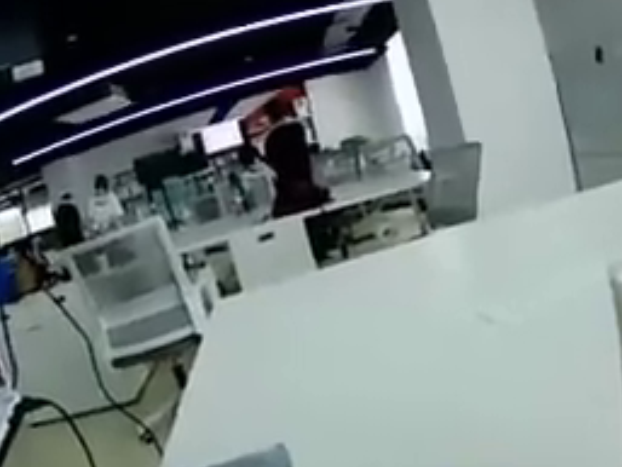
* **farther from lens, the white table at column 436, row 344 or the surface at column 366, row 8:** The surface at column 366, row 8.
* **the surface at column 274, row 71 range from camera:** 5.3 m.
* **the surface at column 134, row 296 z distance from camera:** 2.0 m.
